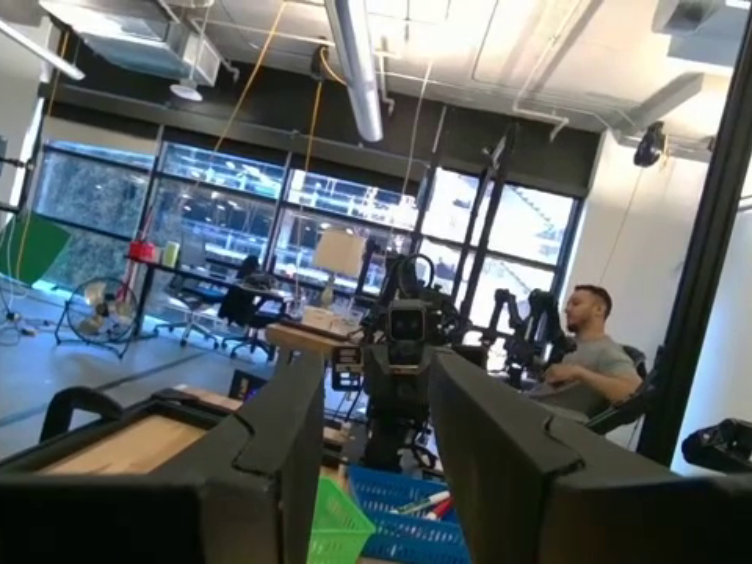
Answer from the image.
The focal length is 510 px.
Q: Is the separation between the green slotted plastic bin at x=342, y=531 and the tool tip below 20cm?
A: Nope
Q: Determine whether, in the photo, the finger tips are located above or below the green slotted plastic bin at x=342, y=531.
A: Above
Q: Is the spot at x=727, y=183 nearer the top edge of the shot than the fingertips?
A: Yep
